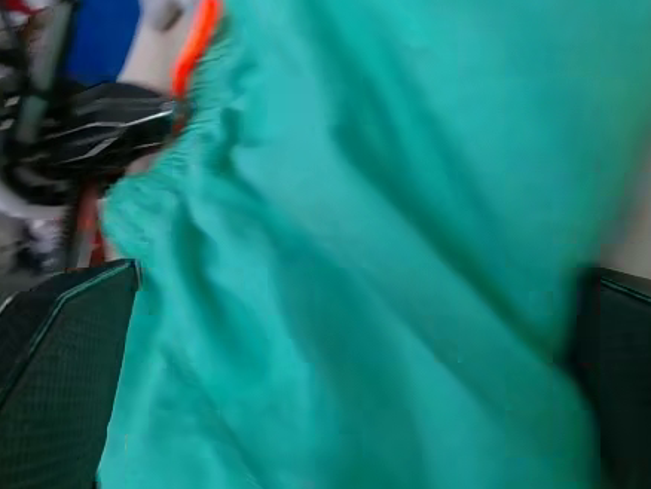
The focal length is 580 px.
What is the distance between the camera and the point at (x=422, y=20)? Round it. 0.10 m
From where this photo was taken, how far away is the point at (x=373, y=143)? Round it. 0.10 m
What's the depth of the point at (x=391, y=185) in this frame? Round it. 0.10 m
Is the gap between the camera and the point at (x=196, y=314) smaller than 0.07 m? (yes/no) no
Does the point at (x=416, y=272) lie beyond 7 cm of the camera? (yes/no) yes
